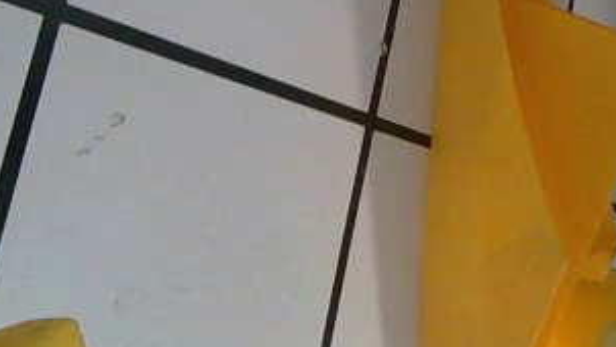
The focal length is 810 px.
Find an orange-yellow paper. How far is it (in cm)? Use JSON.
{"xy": [545, 90], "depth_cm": 24.0}
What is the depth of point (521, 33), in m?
0.249
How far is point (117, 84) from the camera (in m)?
0.172
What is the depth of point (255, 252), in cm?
20.0
